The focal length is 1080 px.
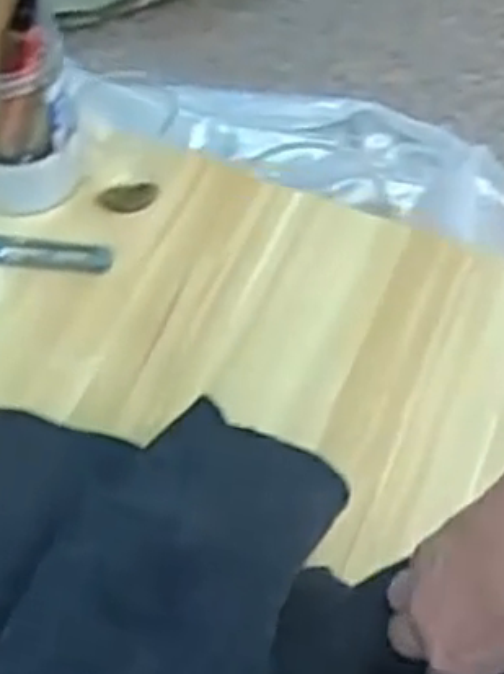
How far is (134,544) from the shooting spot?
1.634 ft

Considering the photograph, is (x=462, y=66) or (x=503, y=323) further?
(x=462, y=66)

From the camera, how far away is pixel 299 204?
28.48 inches

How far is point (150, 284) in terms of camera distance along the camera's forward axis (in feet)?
2.272

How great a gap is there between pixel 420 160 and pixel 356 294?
39.35 inches

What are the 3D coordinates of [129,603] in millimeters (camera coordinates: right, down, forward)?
(-55, 120, 483)

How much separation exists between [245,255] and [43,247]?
0.435 feet

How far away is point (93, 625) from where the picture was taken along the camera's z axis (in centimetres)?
48.0

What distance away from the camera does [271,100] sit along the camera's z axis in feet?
5.648

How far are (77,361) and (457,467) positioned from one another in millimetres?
234

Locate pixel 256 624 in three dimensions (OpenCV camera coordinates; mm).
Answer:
(2, 129, 484)

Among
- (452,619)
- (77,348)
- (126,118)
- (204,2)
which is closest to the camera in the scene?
(452,619)

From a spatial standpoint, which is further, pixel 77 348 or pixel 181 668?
pixel 77 348

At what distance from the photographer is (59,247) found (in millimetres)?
697

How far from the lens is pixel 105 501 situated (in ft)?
1.734

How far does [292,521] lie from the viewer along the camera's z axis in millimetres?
515

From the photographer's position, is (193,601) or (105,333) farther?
(105,333)

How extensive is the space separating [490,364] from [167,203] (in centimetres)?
23.3

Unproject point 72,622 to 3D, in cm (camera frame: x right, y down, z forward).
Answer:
(-8.2, 13.0, 48.4)

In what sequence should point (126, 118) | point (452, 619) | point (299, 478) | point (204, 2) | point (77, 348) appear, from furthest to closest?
point (204, 2)
point (126, 118)
point (77, 348)
point (299, 478)
point (452, 619)

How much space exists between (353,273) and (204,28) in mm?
1194

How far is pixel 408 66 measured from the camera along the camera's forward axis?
183.2 centimetres

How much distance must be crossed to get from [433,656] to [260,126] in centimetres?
131.3
